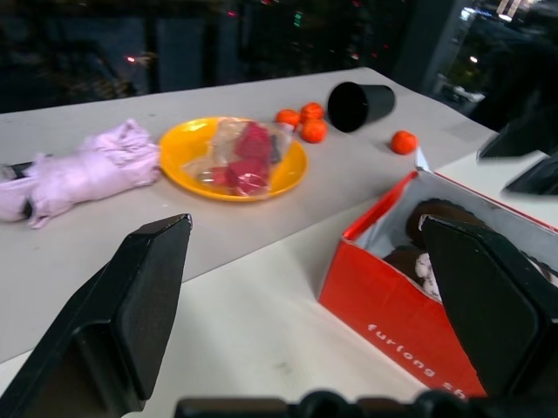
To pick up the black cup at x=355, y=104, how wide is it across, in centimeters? 6.7 cm
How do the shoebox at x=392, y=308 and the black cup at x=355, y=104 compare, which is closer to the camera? the shoebox
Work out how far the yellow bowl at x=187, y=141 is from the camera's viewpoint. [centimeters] 46.5 cm
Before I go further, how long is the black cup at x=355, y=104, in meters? 0.113 m
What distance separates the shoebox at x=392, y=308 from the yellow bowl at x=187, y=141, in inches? 13.6 in
